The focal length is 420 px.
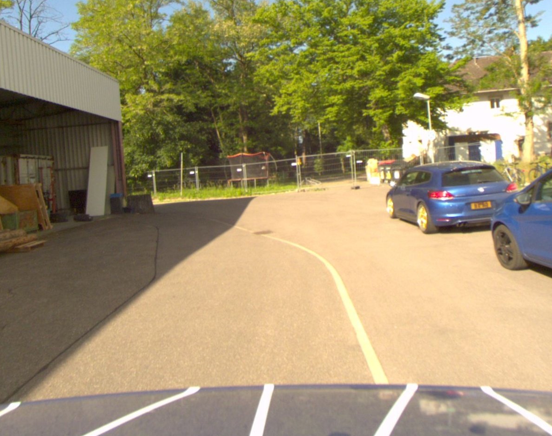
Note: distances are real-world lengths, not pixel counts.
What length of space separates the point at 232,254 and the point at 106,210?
1048 centimetres

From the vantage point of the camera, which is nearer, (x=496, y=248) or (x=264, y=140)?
(x=496, y=248)

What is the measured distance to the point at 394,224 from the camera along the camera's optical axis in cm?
1066

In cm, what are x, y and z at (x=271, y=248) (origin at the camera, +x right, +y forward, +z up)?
(-9, 926, -62)

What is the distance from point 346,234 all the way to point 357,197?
8693mm

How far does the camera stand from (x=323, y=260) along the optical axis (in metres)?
7.91

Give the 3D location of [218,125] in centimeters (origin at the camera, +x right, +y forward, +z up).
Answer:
(-565, 4086, 911)

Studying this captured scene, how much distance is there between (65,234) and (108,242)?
2676 mm

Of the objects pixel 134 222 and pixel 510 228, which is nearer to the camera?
pixel 510 228

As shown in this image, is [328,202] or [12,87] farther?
[328,202]

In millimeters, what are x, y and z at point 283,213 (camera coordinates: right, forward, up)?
(286, 15573, 222)

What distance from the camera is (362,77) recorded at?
26054mm

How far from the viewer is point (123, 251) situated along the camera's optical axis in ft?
30.7

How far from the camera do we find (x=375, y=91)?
24921mm

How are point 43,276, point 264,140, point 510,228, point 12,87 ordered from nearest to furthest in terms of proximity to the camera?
point 510,228 < point 43,276 < point 12,87 < point 264,140

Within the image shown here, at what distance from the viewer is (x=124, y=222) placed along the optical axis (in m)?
15.3

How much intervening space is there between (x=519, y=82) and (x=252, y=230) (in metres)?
24.3

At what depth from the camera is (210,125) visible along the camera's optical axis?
137 feet

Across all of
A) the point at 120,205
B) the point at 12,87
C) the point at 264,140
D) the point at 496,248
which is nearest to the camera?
the point at 496,248

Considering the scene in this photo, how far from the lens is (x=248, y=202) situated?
67.0ft

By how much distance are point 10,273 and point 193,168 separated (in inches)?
936

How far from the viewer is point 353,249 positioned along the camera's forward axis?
8.55m

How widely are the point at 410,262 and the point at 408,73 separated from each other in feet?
69.9
